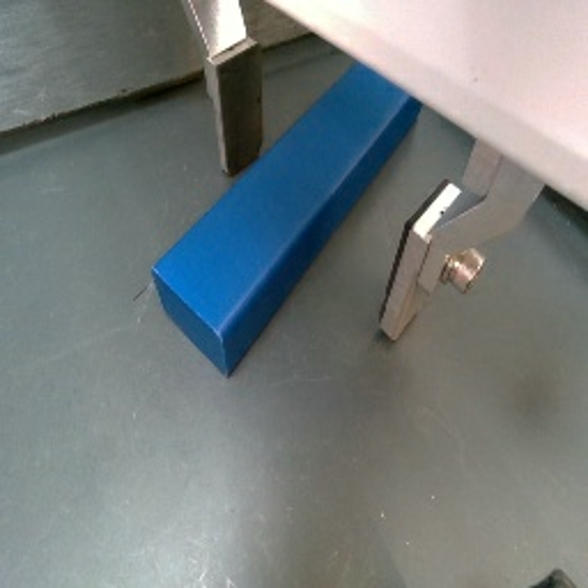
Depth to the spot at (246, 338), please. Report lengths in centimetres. about 12.2 centimetres
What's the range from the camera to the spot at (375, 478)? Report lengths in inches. about 4.3 inches
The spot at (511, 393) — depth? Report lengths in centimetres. about 12.4 centimetres
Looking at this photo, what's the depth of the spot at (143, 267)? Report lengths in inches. about 5.6 inches
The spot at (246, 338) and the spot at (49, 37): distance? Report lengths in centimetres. about 14.7 centimetres
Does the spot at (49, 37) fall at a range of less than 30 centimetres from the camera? yes
